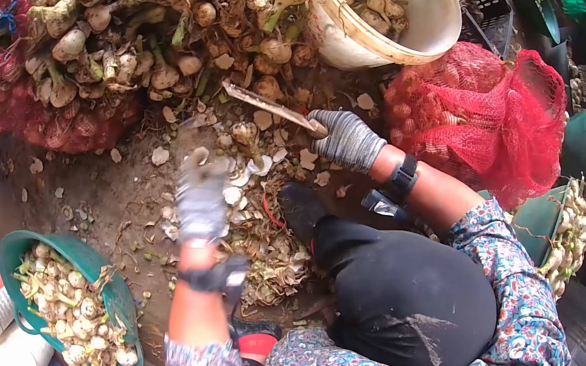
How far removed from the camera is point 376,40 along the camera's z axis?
10.34 inches

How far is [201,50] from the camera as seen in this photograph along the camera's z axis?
0.380 metres

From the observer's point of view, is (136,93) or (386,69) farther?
(386,69)

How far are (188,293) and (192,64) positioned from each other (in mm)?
376

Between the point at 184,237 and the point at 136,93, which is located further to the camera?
the point at 136,93

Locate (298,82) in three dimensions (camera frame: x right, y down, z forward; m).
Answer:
(0.015, -0.215, 0.486)

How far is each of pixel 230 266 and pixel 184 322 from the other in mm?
104

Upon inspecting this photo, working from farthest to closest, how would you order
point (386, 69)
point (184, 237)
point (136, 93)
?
point (386, 69) → point (136, 93) → point (184, 237)

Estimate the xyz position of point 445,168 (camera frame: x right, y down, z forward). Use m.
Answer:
(0.305, -0.028, 0.406)

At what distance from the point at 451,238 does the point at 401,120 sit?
21.6cm

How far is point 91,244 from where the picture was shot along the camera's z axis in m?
0.467

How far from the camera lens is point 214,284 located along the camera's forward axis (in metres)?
0.292

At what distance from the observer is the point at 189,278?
0.888 feet

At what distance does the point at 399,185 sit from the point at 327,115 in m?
0.140

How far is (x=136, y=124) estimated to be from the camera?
428 mm

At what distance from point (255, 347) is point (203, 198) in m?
0.447

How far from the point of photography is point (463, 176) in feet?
1.263

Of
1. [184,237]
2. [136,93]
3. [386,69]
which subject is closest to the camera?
[184,237]

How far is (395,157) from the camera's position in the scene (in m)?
0.310

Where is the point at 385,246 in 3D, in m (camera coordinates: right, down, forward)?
(0.105, 0.070, 0.248)

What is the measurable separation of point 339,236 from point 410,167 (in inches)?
6.04

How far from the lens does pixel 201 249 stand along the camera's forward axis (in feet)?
0.955
